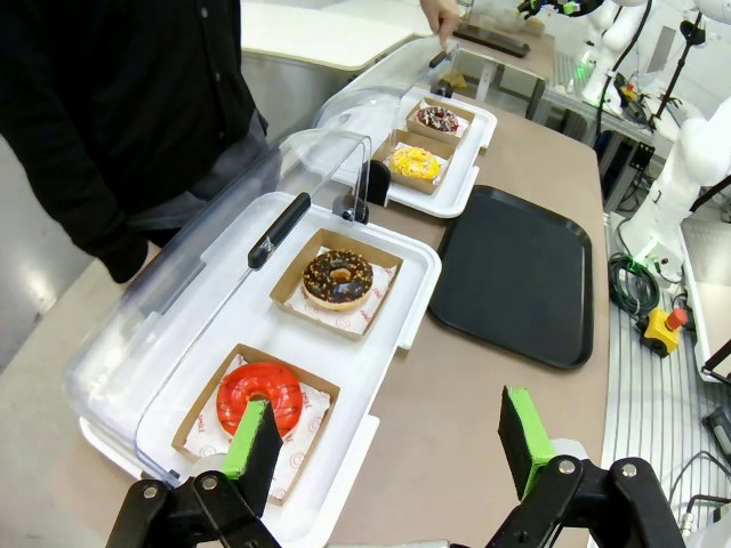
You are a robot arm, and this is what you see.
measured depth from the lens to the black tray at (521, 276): 62 centimeters.
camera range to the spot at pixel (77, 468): 35 centimeters.
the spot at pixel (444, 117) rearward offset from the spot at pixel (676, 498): 43 centimeters.
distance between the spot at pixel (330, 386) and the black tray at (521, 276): 35 centimeters.
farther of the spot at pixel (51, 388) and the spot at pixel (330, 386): The spot at pixel (51, 388).
